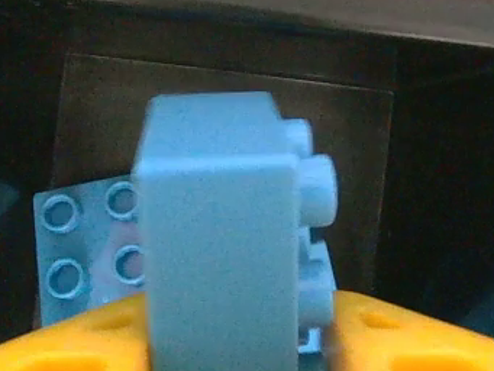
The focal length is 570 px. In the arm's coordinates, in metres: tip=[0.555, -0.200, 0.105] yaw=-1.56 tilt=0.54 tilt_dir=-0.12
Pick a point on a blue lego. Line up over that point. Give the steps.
Blue lego: at (220, 236)
Going straight down, the gripper lands at: (245, 323)
Error right in the image ~ -0.005 m
Error up in the image ~ 0.018 m
Image right, in the arm's axes = (cos(yaw), sin(yaw)) = (cos(-1.56), sin(-1.56)) = (0.011, -1.000)
Image up, in the arm's axes = (-sin(yaw), cos(yaw)) = (1.000, 0.011)
Move = error right * image right + error up * image up = -0.005 * (0.011, -1.000) + 0.018 * (1.000, 0.011) = (0.018, 0.005) m
Target = tip + move = (0.555, -0.200) + (0.018, 0.005) = (0.573, -0.195) m
Distance to move = sqrt(0.018**2 + 0.005**2) = 0.019 m
Lined up before moving (within 0.02 m)? 0.019 < 0.02, so yes
